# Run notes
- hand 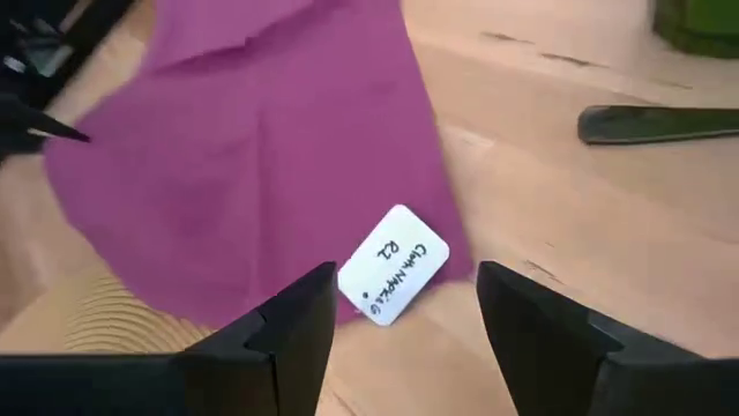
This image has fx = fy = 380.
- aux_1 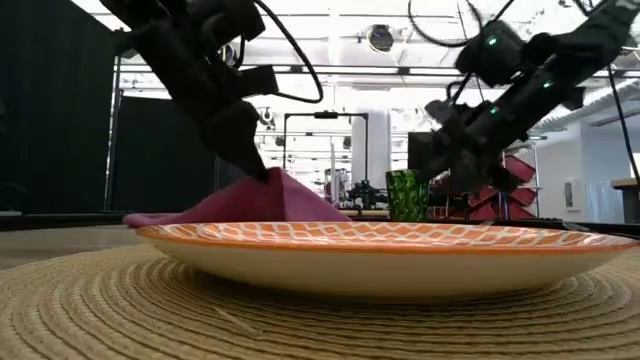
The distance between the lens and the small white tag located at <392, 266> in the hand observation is 16.4 centimetres.
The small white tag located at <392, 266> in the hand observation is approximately 3.4 centimetres in width.
